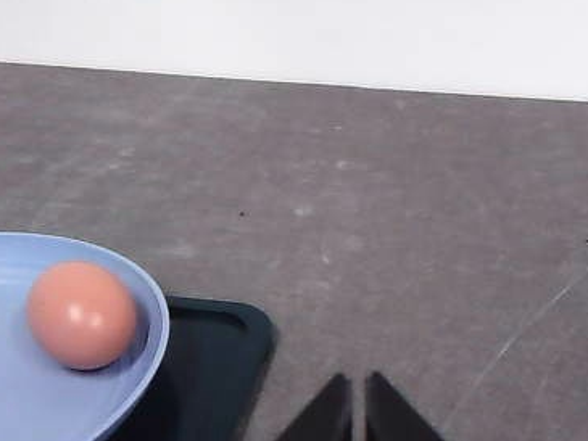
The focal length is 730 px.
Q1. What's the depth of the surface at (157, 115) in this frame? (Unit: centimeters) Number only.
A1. 64.8

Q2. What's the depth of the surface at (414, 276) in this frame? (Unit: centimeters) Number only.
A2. 41.7

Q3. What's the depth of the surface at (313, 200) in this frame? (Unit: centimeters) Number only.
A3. 50.2

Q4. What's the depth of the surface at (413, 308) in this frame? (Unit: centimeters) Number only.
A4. 38.8

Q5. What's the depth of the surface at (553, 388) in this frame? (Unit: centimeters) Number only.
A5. 33.0

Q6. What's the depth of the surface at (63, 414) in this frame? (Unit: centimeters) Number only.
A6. 31.3

